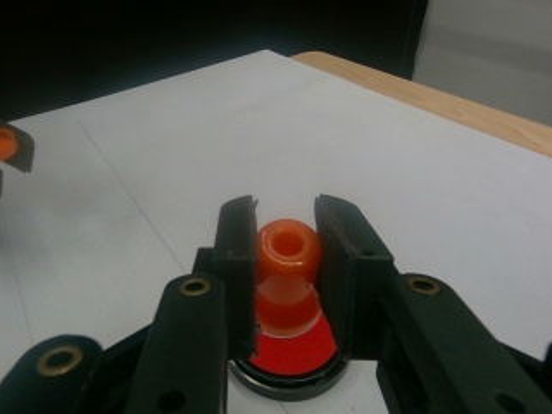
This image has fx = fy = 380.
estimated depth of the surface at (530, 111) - 140.4 cm
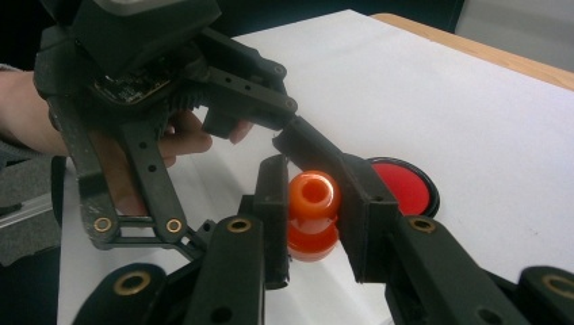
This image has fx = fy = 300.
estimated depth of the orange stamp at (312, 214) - 9.0 cm
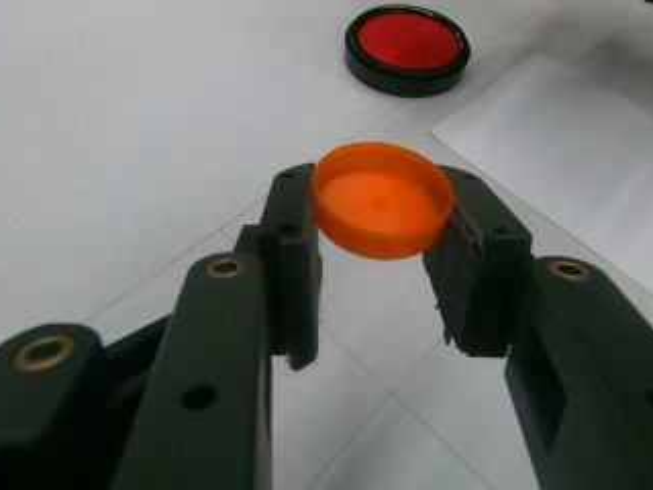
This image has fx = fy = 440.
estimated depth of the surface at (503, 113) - 22.9 cm
